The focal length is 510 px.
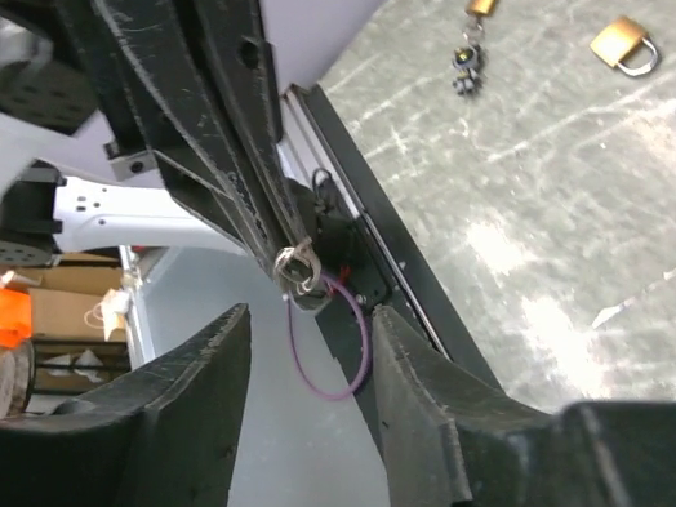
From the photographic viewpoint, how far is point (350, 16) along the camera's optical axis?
0.733 m

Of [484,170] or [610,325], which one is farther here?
[484,170]

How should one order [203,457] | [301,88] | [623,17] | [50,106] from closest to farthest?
[203,457] < [50,106] < [623,17] < [301,88]

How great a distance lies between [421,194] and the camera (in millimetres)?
589

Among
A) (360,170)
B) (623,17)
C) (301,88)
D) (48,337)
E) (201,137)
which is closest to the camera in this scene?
(201,137)

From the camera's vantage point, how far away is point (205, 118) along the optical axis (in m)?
0.169

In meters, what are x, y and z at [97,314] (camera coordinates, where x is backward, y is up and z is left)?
(-2.336, -0.282, 1.121)

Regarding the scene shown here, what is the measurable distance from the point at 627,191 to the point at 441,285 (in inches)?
7.75

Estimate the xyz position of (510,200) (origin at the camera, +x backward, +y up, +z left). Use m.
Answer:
(-0.511, 0.053, -0.173)

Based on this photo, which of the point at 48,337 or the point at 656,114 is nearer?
the point at 656,114

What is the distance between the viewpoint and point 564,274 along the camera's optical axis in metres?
0.461

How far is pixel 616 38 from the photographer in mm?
460

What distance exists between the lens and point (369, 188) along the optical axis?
645 millimetres

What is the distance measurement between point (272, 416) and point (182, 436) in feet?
2.062

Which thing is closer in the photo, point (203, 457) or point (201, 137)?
point (203, 457)

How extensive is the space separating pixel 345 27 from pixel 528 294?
19.19 inches

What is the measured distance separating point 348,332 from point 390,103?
0.294 metres

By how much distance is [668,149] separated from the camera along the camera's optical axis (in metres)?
0.422

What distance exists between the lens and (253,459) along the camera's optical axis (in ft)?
2.252

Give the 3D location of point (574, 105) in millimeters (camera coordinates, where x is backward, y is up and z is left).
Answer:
(-484, 142, -226)

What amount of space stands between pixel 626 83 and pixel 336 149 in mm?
361

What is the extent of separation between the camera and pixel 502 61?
0.548m

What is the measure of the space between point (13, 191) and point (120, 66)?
0.359 metres
